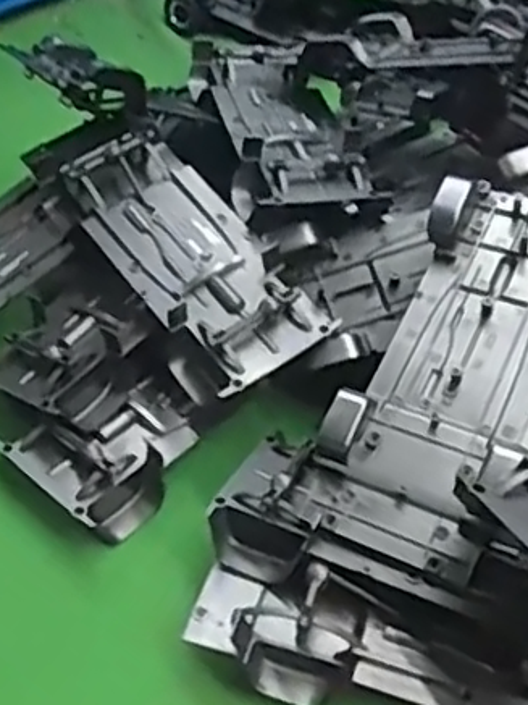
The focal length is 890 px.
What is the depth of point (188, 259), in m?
0.443
